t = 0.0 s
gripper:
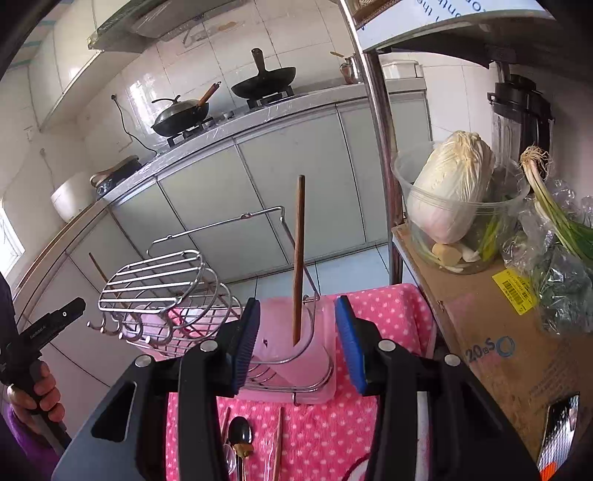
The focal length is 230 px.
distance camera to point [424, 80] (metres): 0.61
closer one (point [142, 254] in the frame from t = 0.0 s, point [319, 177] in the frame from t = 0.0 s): point [319, 177] in the frame from t = 0.0 s
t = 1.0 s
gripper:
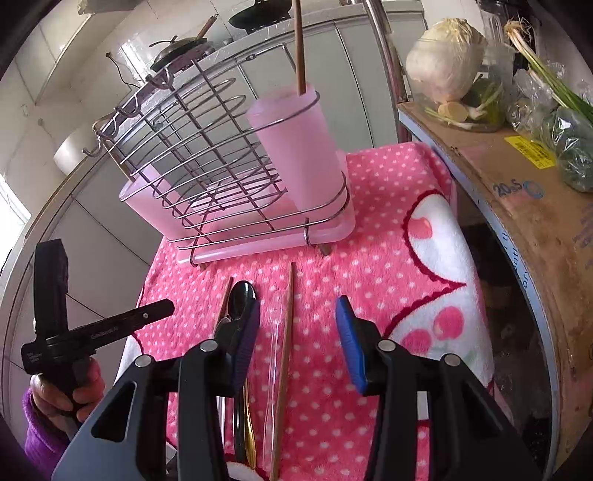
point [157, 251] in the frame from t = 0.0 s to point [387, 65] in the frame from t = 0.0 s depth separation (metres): 0.40
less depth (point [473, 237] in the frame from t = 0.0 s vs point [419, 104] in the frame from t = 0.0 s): point [473, 237] in the frame from t = 0.0 s
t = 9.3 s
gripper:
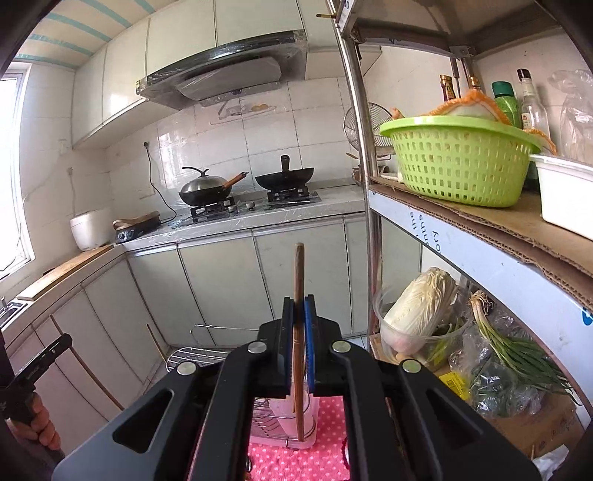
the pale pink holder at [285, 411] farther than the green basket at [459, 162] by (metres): 0.11
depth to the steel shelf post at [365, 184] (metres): 0.46
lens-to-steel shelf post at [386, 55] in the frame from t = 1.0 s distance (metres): 0.31
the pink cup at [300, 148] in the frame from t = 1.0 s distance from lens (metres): 0.17
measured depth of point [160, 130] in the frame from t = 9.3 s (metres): 1.31
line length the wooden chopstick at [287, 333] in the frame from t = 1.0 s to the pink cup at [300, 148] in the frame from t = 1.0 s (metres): 0.17
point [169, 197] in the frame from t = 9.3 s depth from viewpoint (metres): 1.48
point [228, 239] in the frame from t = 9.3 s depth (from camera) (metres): 0.99
